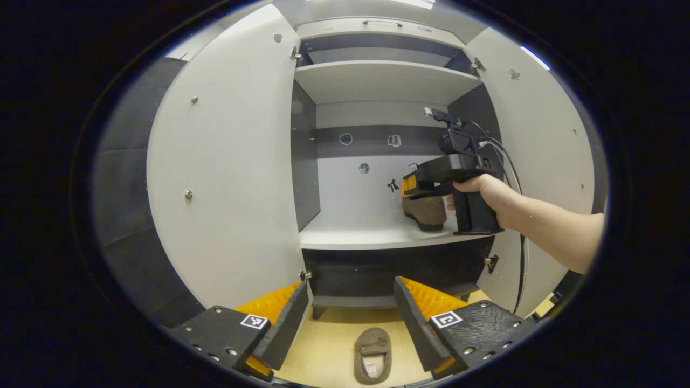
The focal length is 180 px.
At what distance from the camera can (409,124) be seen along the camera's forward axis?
0.496 m

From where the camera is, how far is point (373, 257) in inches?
22.71

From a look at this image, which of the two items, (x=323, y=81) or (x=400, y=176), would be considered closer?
(x=323, y=81)

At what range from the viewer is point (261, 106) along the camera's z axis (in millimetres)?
187

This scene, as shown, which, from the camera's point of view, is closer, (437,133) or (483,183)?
(483,183)

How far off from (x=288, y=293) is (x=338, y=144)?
495 mm

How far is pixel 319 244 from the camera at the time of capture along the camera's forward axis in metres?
0.319

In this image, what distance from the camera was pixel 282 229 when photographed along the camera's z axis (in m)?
0.264

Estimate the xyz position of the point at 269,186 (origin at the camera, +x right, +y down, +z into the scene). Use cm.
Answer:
(-11.0, -1.7, 23.3)

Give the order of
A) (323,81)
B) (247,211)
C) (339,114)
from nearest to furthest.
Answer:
(247,211) < (323,81) < (339,114)

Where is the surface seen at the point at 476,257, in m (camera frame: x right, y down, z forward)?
(0.381, 0.203, 0.363)

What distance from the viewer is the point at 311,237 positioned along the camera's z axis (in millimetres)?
351

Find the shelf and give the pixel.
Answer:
(356,237)

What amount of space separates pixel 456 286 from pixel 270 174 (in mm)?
559

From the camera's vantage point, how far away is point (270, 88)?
0.199 metres

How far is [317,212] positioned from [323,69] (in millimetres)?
466

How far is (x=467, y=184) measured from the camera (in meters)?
0.219

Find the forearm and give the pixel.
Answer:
[556,231]

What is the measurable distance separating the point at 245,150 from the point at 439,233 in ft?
1.250
